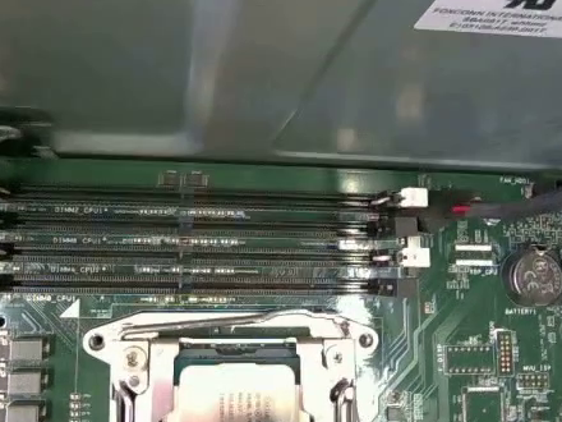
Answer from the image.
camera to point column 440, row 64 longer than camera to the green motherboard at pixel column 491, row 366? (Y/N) N
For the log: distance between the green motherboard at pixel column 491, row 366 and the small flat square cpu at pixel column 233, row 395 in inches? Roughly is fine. 4
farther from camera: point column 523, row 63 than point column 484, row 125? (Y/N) N
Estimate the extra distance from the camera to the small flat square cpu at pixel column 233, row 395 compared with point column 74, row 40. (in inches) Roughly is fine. 3
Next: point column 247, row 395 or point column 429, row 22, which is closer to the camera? point column 429, row 22
